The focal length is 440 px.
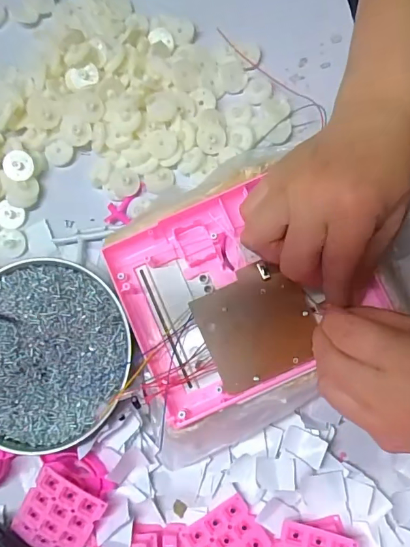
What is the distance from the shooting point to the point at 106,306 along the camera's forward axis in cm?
32.8

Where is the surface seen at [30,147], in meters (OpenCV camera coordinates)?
(-0.142, -0.102, 0.379)

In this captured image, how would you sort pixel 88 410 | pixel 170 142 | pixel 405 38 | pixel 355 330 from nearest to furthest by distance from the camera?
pixel 355 330, pixel 405 38, pixel 88 410, pixel 170 142

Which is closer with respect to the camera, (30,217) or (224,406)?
(224,406)

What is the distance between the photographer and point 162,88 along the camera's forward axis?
1.219 feet

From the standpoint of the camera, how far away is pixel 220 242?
12.22 inches

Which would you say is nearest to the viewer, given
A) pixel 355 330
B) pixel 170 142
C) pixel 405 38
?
pixel 355 330

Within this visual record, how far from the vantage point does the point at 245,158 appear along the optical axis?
326 millimetres

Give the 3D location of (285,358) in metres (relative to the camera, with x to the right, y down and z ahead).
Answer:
(0.054, 0.056, 0.285)

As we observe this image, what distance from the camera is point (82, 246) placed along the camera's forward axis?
1.174ft

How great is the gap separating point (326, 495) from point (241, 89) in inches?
12.52

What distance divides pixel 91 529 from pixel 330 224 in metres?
0.254

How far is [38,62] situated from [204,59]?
136 millimetres

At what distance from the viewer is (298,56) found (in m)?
0.370

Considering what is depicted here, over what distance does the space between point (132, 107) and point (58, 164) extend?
78mm

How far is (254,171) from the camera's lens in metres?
0.308

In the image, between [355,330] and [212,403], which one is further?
[212,403]

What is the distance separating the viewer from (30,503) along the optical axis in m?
0.298

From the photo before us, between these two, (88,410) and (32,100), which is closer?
(88,410)

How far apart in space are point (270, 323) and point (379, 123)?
13.8 cm

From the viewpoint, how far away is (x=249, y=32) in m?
0.378

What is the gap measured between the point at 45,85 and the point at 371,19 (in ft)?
0.817

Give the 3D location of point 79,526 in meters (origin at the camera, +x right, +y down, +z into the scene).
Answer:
(-0.084, 0.172, 0.293)
